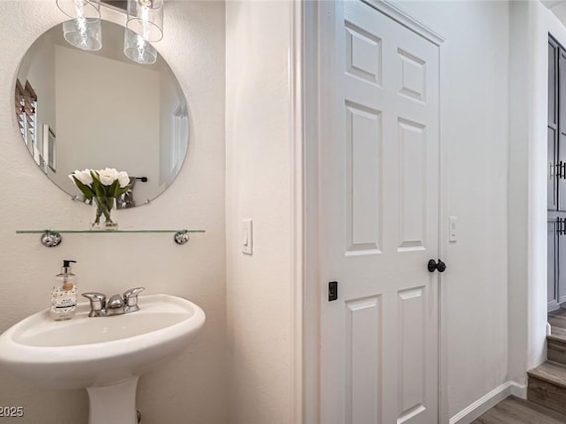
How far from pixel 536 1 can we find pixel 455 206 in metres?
1.58

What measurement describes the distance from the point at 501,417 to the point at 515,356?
16.0 inches

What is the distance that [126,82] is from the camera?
1342mm

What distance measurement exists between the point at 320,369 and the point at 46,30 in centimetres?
159

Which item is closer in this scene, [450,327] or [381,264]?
[381,264]

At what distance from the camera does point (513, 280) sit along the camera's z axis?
1.98m

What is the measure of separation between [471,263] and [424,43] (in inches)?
47.1

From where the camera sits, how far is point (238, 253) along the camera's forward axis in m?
1.41

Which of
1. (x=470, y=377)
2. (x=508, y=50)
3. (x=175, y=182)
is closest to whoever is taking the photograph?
(x=175, y=182)

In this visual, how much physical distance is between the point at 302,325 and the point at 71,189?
3.33ft

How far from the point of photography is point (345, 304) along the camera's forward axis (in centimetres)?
115

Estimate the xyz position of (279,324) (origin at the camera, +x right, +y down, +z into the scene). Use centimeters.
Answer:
(-1, 40, 110)

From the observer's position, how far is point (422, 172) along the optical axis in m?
1.45

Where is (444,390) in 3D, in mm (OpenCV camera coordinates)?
(802, 891, 1527)

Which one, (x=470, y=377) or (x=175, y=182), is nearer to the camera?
(x=175, y=182)

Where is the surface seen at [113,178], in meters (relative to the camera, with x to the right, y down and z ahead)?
(-0.64, -0.13, 1.18)

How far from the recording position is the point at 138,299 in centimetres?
130

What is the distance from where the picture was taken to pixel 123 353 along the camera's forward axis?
867mm

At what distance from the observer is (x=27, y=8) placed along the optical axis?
1.13 m

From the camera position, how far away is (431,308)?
4.89 ft

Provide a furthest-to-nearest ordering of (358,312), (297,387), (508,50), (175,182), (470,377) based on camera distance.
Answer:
(508,50), (470,377), (175,182), (358,312), (297,387)

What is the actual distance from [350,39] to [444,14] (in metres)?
0.78

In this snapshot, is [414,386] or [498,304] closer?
[414,386]
